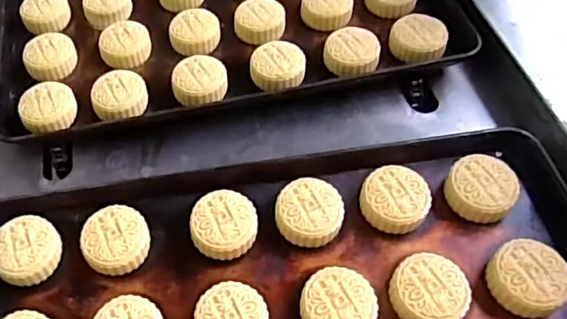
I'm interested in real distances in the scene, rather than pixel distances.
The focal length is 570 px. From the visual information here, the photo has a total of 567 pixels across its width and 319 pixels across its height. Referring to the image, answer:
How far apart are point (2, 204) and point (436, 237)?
1.444ft

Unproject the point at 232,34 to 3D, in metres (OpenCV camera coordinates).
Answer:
(-0.070, -0.170, 0.759)

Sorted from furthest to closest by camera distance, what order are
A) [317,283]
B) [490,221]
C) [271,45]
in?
[271,45]
[490,221]
[317,283]

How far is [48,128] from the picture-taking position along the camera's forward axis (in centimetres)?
63.4

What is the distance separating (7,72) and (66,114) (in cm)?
11.6

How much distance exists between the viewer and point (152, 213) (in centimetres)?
58.8

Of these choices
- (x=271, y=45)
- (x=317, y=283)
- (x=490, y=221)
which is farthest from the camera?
(x=271, y=45)

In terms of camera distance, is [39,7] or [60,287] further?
[39,7]

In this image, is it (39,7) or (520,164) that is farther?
(39,7)

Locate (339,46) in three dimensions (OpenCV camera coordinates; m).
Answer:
(0.067, -0.139, 0.707)

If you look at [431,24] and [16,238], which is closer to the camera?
[16,238]

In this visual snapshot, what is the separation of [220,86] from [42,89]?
0.217 m

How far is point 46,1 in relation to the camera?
0.750 m

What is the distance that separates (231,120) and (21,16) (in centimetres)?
33.9

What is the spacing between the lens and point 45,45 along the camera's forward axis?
0.695 metres

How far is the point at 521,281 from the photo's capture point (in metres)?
0.545

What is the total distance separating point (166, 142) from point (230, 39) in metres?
0.173

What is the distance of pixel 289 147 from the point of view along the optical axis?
0.698m

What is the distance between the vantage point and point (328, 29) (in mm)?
746

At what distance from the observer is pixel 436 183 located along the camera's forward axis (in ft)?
2.062

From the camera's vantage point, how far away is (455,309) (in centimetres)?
53.1

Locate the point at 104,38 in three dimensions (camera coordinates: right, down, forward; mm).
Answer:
(-231, -157, 706)

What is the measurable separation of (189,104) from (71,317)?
27.5 cm
